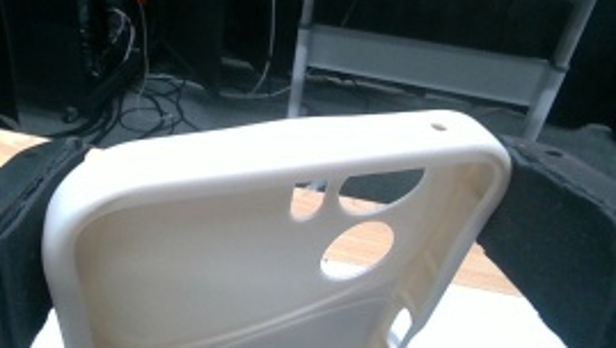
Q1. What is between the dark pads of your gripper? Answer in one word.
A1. Case

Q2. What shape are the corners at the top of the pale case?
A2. The corners are rounded.

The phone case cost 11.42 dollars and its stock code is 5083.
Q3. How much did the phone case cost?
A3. 11.42 dollars

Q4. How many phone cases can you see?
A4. There is one phone case.

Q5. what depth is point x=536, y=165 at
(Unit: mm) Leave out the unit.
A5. 91

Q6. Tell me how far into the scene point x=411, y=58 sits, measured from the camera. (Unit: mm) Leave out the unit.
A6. 1662

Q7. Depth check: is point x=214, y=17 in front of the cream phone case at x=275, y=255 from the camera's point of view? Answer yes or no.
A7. no

